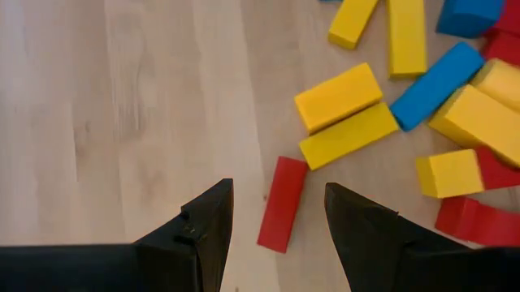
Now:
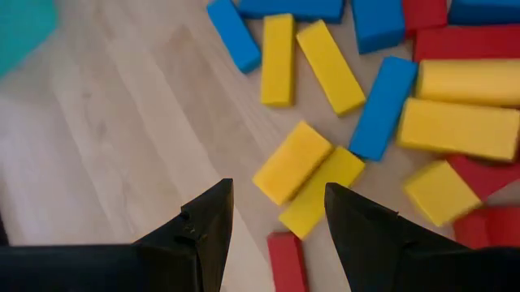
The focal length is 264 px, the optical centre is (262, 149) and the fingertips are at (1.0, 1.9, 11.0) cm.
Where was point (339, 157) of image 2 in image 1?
[377, 112]
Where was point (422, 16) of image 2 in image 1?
[512, 21]
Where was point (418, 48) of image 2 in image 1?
[493, 47]
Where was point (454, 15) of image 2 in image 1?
out of view
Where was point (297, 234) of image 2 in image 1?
[310, 163]
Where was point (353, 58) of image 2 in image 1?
[430, 31]
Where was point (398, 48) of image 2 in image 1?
[471, 40]
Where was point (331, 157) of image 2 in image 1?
[370, 109]
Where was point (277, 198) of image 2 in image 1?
[309, 122]
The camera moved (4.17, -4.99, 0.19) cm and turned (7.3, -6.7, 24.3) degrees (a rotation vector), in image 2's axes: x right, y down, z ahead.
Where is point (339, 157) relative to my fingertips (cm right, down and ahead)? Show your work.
Match in image 1: (377, 112)
Lens distortion: small
Without the rotation = (377, 112) rotated by (-7.3, 6.7, -24.3) degrees = (392, 92)
Shift in y = 92 − 157 = -65 px
Pixels from centre = 92 − 149 = -57 px
Depth = (focal length × move down − pixels from centre × move ahead) / shift = (264 × (-4.99) − (-57) × 0.19) / (-65) = (-1317.36 − (-10.83)) / (-65) = -1306.53 / (-65) = 20.1 cm
Right of the camera = (x − centre x) × depth / focal length = (339 − 262) × 20.1 / 264 = 5.9 cm
Down from the camera = (y − centre y) × depth / focal length = (157 − 149) × 20.1 / 264 = 0.6 cm
Offset = (right, down, depth) − fingertips = (5.9, 0.6, 20.1) − (1.0, 1.9, 11.0) = (4.9, -1.3, 9.1) cm
If I closed now, would that point be between the fingertips? no
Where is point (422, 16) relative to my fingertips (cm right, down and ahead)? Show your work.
Match in image 1: (512, 21)
Lens distortion: small
Without the rotation = (512, 21) rotated by (-7.3, 6.7, -24.3) degrees = (479, -50)
Shift in y = -50 − 16 = -66 px
Pixels from centre = -50 − 149 = -199 px
Depth = (focal length × move down − pixels from centre × move ahead) / shift = (264 × (-4.99) − (-199) × 0.19) / (-66) = (-1317.36 − (-37.81)) / (-66) = -1279.55 / (-66) = 19.4 cm
Right of the camera ≈ 12.0 cm
Down from the camera ≈ -9.9 cm
Offset = (right, down, depth) − fingertips = (12.0, -9.9, 19.4) − (1.0, 1.9, 11.0) = (11.0, -11.8, 8.4) cm
If I closed now, would that point be between the fingertips? no
